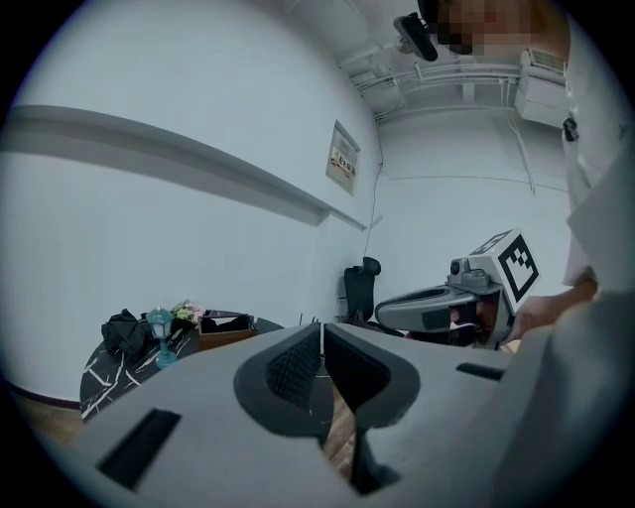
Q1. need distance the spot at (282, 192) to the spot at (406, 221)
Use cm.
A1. about 129.4cm

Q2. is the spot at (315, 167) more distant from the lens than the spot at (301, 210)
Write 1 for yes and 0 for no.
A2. 0

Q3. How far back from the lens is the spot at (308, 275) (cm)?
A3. about 124.1cm

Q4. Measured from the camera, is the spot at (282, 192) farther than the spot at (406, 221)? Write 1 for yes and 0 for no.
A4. 0

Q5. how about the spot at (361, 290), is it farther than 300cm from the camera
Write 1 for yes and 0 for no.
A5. 0

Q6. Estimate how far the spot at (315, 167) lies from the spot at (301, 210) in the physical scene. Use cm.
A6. about 33.0cm

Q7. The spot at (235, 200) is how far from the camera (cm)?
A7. about 72.8cm

